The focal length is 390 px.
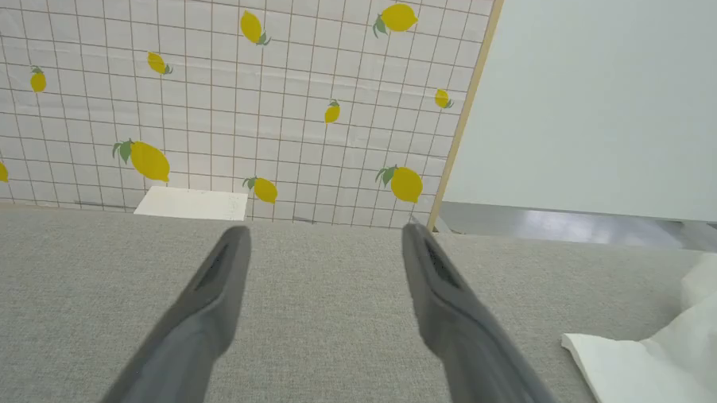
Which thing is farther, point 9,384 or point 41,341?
point 41,341

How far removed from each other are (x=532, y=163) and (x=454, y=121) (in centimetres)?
44.0

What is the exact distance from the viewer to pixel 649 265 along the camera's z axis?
478 mm

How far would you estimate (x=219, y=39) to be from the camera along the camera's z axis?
74.6 centimetres

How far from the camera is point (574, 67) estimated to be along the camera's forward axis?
1.114 meters

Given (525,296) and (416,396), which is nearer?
(416,396)

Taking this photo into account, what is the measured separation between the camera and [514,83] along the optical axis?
110.2 centimetres

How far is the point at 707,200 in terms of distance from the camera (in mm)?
1438

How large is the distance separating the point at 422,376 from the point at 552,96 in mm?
1087

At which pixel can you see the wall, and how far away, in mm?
[200, 57], 754 mm

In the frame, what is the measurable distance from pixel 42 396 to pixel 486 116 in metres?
1.130

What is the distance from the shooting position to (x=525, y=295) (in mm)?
362

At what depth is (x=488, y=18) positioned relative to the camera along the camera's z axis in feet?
2.728

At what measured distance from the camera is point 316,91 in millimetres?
831

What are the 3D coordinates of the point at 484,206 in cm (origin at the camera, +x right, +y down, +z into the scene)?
(38.5, 1.4, 128.1)

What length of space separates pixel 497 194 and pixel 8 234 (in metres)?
1.204

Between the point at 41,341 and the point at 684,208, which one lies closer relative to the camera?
the point at 41,341

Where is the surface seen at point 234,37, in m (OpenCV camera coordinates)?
(-0.244, -0.324, 0.752)
